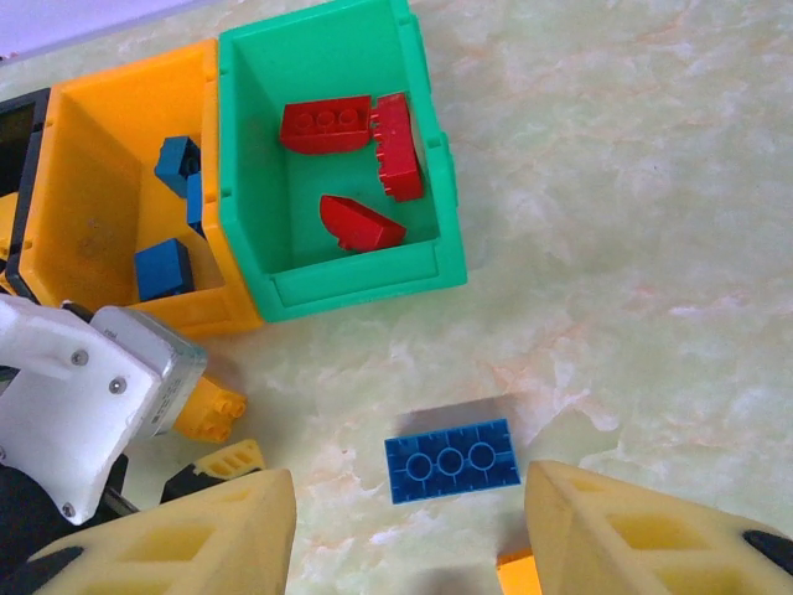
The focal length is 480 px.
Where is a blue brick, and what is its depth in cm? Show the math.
Location: (180, 154)
Endpoints: (167, 184), (190, 139)
Size in the image = √((190 − 167)² + (184 − 139)²) = 51 px
Physical size ≈ 3.6 cm
Distance from the camera = focal length × physical size / size in the image = 480 × 3.6 / 51 = 33.9 cm
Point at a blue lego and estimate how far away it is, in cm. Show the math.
Location: (464, 459)
Endpoints: (389, 471), (512, 451)
Size in the image = √((512 − 389)² + (471 − 451)²) = 125 px
Physical size ≈ 6.3 cm
Distance from the camera = focal length × physical size / size in the image = 480 × 6.3 / 125 = 24.2 cm
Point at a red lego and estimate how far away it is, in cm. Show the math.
Location: (362, 229)
Endpoints: (345, 250), (367, 208)
Size in the image = √((367 − 345)² + (250 − 208)²) = 47 px
Physical size ≈ 2.8 cm
Distance from the camera = focal length × physical size / size in the image = 480 × 2.8 / 47 = 28.6 cm
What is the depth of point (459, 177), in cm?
32.4
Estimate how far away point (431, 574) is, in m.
0.246
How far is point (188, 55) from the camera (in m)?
0.302
